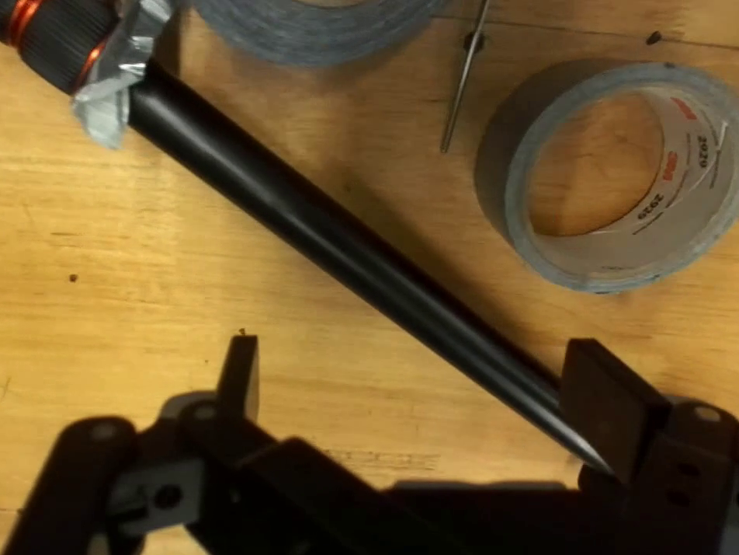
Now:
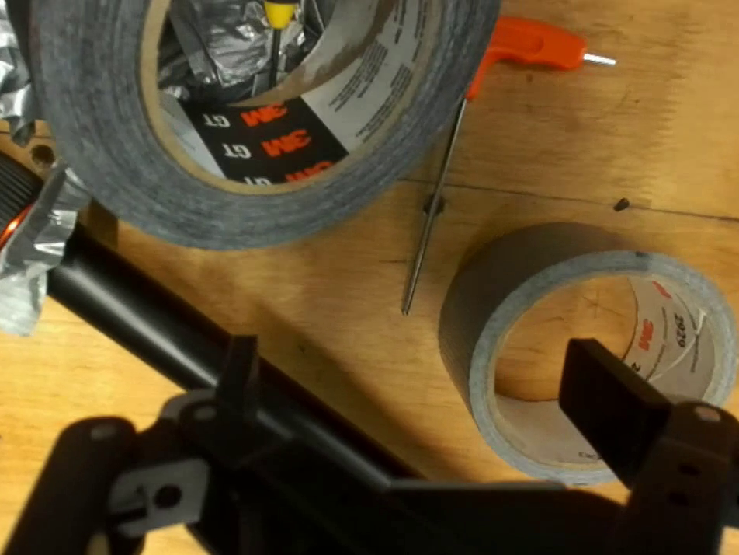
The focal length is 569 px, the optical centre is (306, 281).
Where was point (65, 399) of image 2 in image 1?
[134, 240]
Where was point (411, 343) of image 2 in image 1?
[449, 181]
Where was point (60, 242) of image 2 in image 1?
[141, 63]
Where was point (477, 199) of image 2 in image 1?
[515, 35]
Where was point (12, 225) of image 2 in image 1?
[95, 53]
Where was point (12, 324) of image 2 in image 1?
[104, 136]
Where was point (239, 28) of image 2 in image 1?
out of view
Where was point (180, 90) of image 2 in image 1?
out of view
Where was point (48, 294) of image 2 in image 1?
[129, 116]
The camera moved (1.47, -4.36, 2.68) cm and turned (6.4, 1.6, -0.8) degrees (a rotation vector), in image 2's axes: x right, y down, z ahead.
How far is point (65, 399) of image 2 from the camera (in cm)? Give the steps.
Match in image 1: (134, 240)
Lens distortion: small
With the camera's turn undone = (134, 240) rotated by (-6.4, -1.6, 0.8) degrees = (117, 301)
Parallax in y = 301 - 399 = -98 px
Pixels from centre = 301 - 281 = 20 px
Depth = (focal length * move down - pixels from centre * move ahead) / parallax = (569 * (-4.36) - 20 * 2.68) / (-98) = (-2480.84 - 53.6) / (-98) = -2534.44 / (-98) = 25.9 cm
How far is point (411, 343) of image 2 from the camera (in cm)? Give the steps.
Match in image 1: (449, 181)
Lens distortion: small
With the camera's turn undone = (449, 181) rotated by (-6.4, -1.6, 0.8) degrees = (431, 248)
Parallax in y = 248 - 343 = -95 px
Pixels from centre = 248 - 281 = -33 px
Depth = (focal length * move down - pixels from centre * move ahead) / parallax = (569 * (-4.36) - (-33) * 2.68) / (-95) = (-2480.84 - (-88.44)) / (-95) = -2392.4 / (-95) = 25.2 cm
